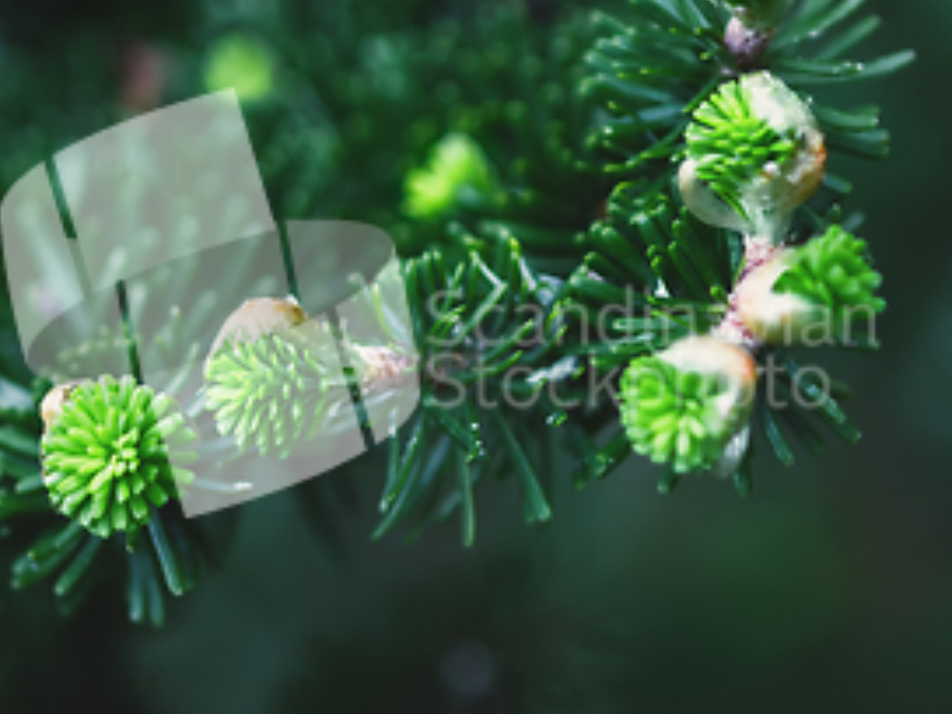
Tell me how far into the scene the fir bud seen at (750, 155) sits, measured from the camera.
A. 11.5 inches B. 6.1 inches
B
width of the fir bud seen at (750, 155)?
0.5 inches
